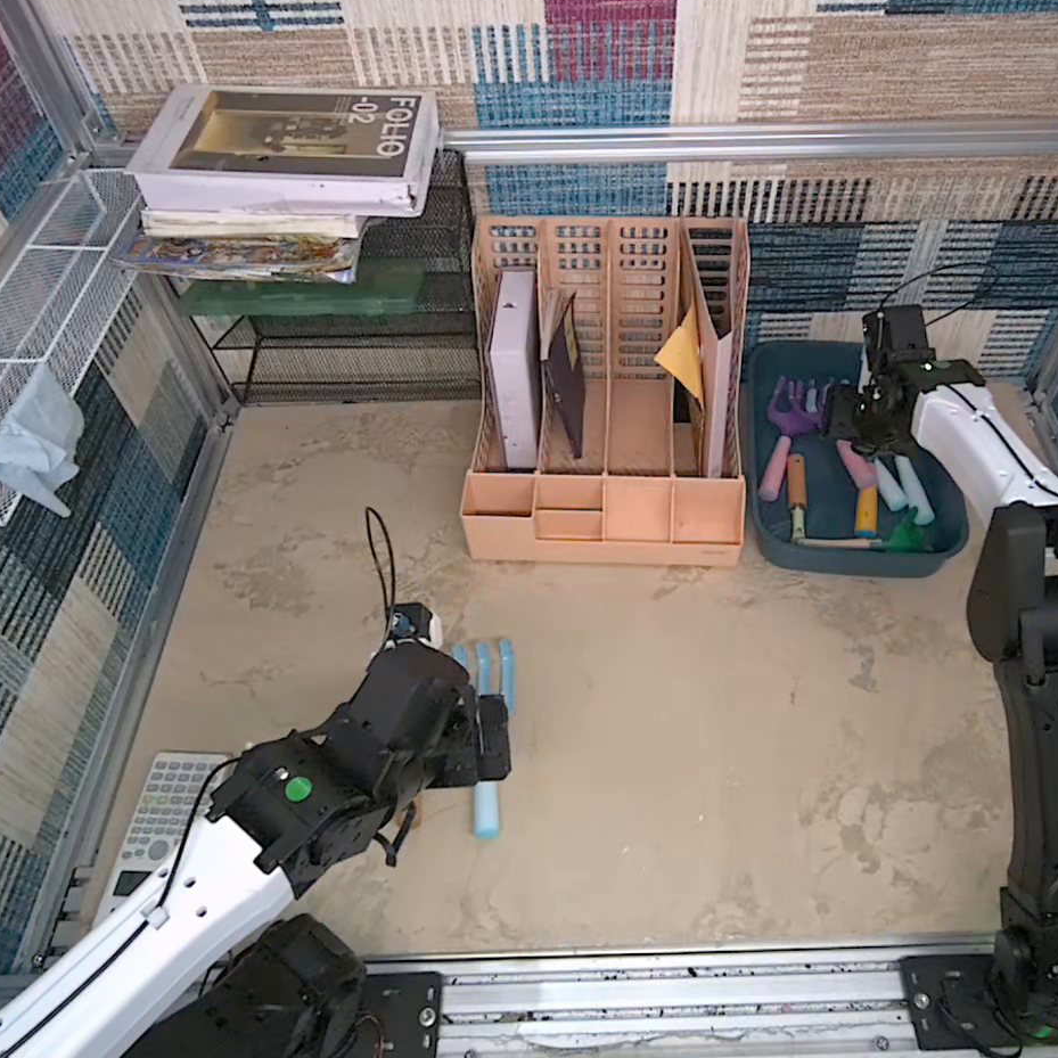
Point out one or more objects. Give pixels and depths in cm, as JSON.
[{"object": "dark thin book", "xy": [566, 363], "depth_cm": 114.1}, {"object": "black mesh wire shelf", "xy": [407, 312], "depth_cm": 96.3}, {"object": "green trowel wooden handle", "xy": [795, 468], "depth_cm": 111.9}, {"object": "pink plastic desk organizer", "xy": [613, 351], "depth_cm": 119.8}, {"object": "white book in organizer", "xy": [516, 349], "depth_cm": 98.4}]
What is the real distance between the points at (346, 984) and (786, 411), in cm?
84.9
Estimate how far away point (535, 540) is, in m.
1.024
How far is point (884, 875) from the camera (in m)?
0.830
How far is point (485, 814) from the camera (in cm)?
85.0
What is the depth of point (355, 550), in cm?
107.0
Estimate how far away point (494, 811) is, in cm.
85.3
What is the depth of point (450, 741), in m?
0.692
